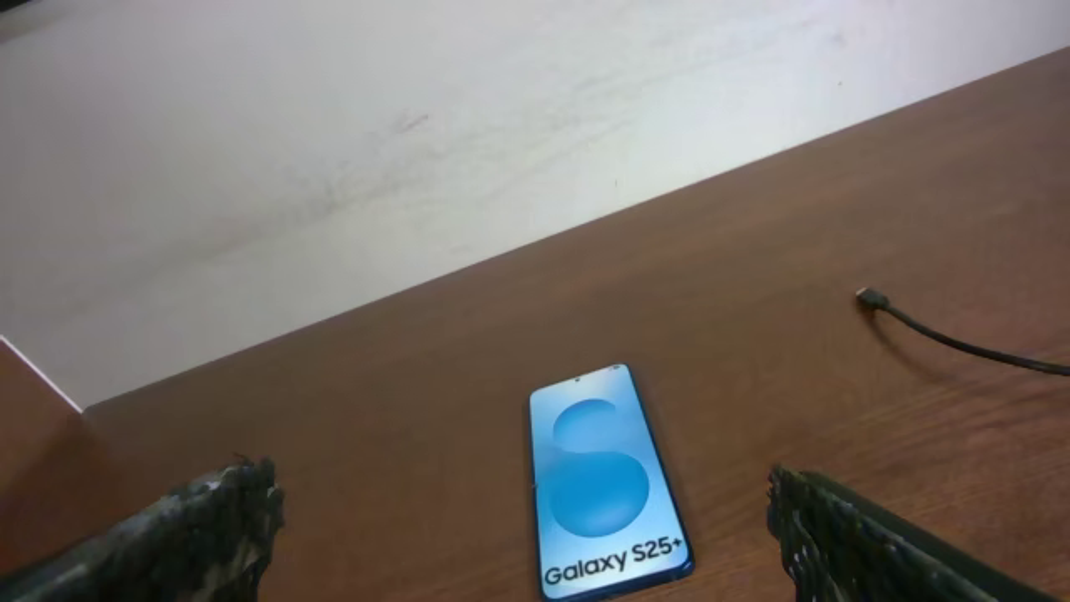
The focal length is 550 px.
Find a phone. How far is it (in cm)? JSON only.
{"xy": [614, 545], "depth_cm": 26.7}
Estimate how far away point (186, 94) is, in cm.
52.3
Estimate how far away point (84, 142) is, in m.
0.532
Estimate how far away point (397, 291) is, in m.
0.646
